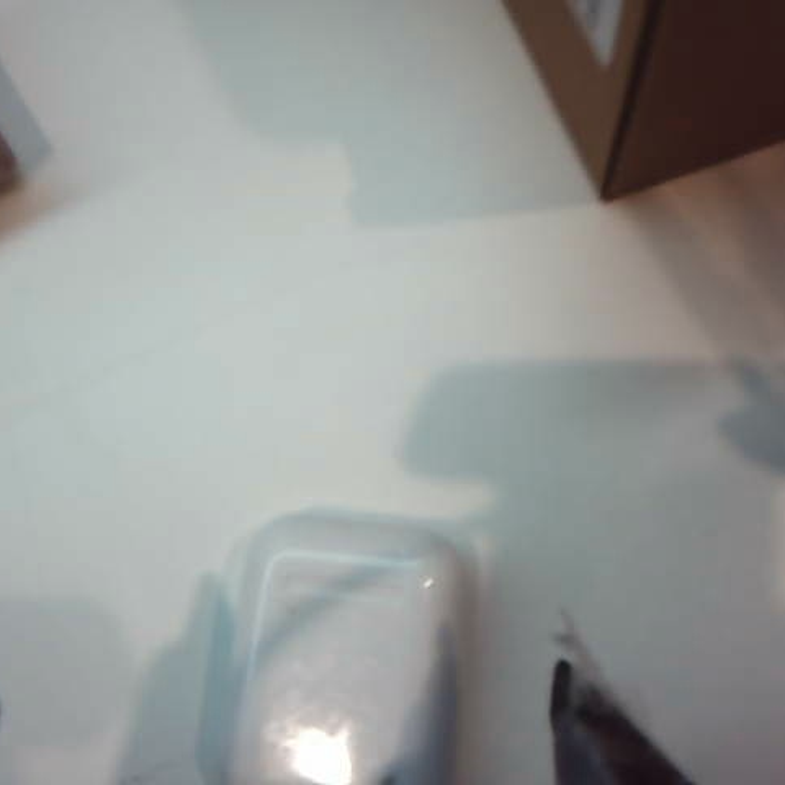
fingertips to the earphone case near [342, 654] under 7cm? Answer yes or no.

Yes.

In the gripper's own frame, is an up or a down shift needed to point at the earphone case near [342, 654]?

Down.

